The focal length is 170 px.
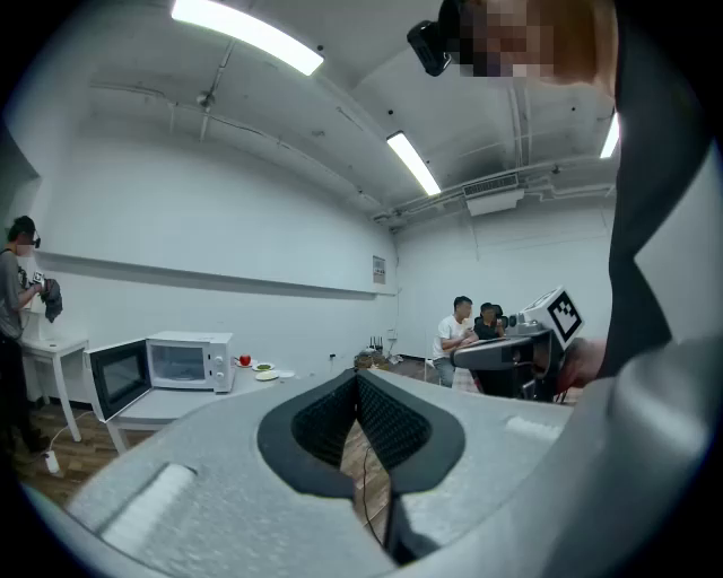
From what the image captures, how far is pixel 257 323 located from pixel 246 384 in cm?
121.9

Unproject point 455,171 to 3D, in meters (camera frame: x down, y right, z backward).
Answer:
(-1.906, 1.612, -2.254)

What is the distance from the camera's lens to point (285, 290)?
2.132 metres

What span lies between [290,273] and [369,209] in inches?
81.19

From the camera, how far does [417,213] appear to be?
3.485 meters

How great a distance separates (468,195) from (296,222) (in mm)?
2656

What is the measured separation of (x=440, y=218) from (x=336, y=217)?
7.022ft

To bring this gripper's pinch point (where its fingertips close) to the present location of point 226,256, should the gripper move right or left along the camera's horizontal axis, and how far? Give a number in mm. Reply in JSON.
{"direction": "left", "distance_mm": 1382}

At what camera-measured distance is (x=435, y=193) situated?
217.3cm

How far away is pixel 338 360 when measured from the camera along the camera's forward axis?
8.742 feet

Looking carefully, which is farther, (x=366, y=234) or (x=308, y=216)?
(x=366, y=234)

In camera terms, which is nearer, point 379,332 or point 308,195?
point 308,195

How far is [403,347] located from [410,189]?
3.205 meters

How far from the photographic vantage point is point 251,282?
1.820 metres

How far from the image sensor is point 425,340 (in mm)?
3274

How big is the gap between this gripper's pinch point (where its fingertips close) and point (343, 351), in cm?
286.2

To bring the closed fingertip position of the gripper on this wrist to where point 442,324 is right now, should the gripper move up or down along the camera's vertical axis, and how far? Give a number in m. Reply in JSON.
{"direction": "down", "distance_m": 0.397}

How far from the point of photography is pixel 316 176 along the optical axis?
7.430 feet

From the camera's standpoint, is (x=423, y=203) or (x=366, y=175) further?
(x=423, y=203)

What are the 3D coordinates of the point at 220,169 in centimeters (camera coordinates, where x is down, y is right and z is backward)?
(-135.6, -157.5, -142.1)

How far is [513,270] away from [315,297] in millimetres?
3326

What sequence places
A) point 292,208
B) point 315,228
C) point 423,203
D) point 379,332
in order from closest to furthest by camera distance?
point 292,208, point 315,228, point 423,203, point 379,332

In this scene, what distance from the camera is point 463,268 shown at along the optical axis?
292.7 cm

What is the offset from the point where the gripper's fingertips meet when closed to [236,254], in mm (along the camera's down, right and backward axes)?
(-404, -1310, -1495)

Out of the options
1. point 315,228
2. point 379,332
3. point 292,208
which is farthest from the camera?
point 379,332

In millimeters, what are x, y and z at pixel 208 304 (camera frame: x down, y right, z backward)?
(182, -1563, -1456)

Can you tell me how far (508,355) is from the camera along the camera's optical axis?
0.498ft
